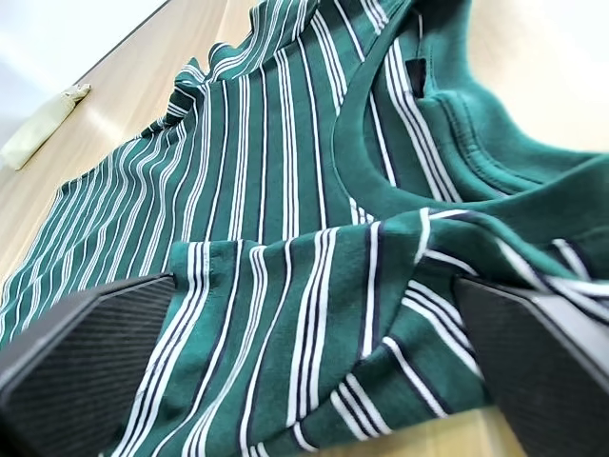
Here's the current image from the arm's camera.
Prompt: the depth at the spot at 596,312?
[A] 2.6 inches
[B] 5.3 inches
Response: A

Prompt: Could you estimate how far the spot at 416,86 is from the camera?
[A] 2.8 inches
[B] 0.7 inches
[C] 5.7 inches
[D] 1.4 inches
Response: C

Prompt: Tell me the distance from the viewpoint to the spot at 174,143.
[A] 5.9 inches
[B] 10.9 inches
Response: B

Prompt: Tell me how far into the scene the spot at 109,89 sits, measured from the camera.
[A] 29.6 inches
[B] 19.2 inches
Response: B

Prompt: Checking: how far is the spot at 186,231 from my camera right now?
[A] 3.9 inches
[B] 2.0 inches
[C] 7.8 inches
Response: C

Prompt: Pick the nearer of the spot at 433,327 and the spot at 118,268.
[A] the spot at 433,327
[B] the spot at 118,268
Response: A

Prompt: distance the spot at 186,231 and the spot at 109,89
[A] 7.4 inches
[B] 18.3 inches
[C] 11.6 inches
Response: B

